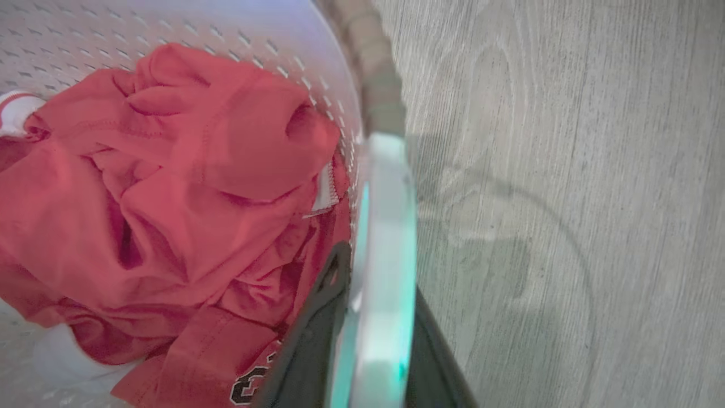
[INFO] deeper of point (652, 191) and point (190, 56): Point (652, 191)
[INFO] point (69, 100) z-depth: 14.6 cm
[INFO] closer to viewer point (551, 259) vs point (123, 98): Point (123, 98)
